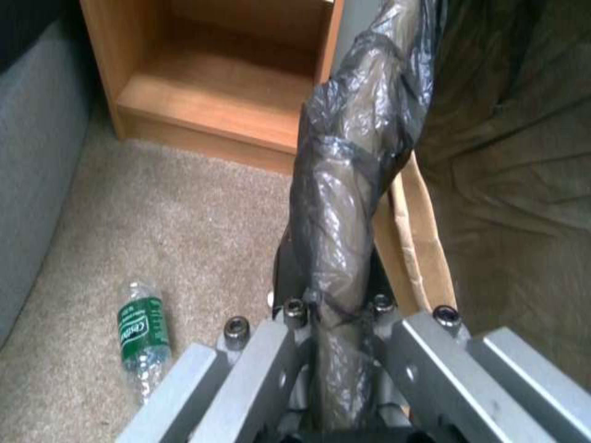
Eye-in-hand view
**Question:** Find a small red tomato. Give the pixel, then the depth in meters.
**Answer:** No small red tomato in view, so I can't say.

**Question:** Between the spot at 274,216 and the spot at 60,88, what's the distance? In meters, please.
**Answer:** 0.417 meters

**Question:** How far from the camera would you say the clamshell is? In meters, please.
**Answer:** The camera can't see the clamshell from here.

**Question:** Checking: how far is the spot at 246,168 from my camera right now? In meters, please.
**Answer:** 0.663 meters

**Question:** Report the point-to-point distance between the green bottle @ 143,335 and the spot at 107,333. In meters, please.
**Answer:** 0.095 meters

